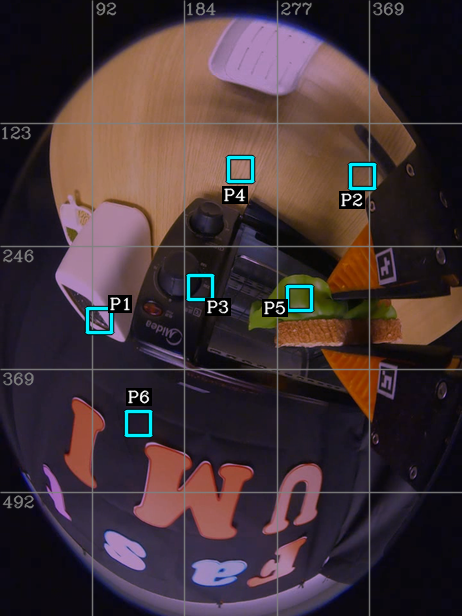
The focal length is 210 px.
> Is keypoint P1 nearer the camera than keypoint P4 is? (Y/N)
N
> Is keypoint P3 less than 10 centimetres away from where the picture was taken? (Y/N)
N
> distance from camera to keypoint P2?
Maybe 14.0 centimetres.
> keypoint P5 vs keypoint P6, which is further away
Keypoint P6 is more distant.
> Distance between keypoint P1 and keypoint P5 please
That's roughly 33.7 centimetres.
